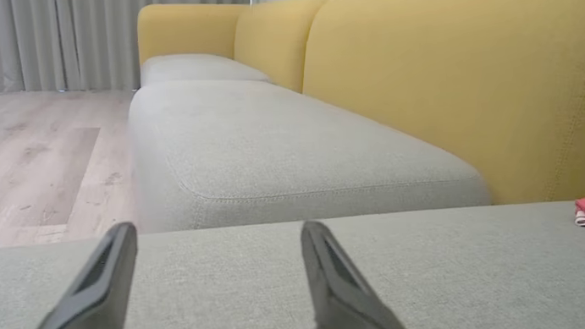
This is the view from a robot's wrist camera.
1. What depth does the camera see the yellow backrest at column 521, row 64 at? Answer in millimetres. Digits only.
766
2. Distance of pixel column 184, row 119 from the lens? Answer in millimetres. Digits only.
883
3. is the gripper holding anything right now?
no, there's nothing between its two fingers.
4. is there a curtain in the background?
yes, at the top left
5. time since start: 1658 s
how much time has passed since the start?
1658 seconds have passed since the start.
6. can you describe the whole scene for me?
a long sofa with light grey seats and yellow backrests stretches away from the camera, with pale wood-look flooring and grey curtains over on the left. two grey gripper fingers poke in at the bottom, and a bit of something red and white shows at the right edge.
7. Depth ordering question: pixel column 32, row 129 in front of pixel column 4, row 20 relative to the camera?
Yes.
